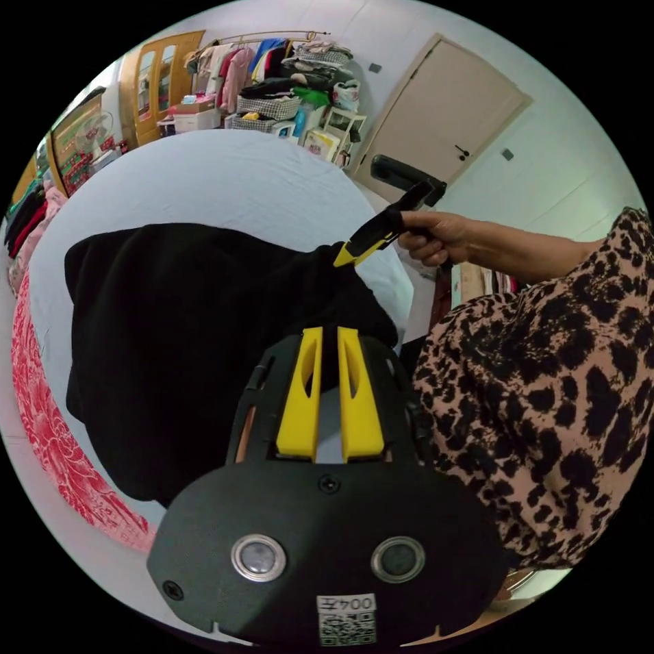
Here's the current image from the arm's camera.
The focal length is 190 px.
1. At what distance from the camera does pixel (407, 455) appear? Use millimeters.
Close to 56 mm.
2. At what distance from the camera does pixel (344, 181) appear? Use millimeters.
Close to 531 mm.
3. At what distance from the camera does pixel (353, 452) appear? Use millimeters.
Close to 60 mm.
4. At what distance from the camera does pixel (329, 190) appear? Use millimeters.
Close to 483 mm.
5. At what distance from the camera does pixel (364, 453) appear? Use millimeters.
Close to 60 mm.
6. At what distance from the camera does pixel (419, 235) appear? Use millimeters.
Close to 236 mm.
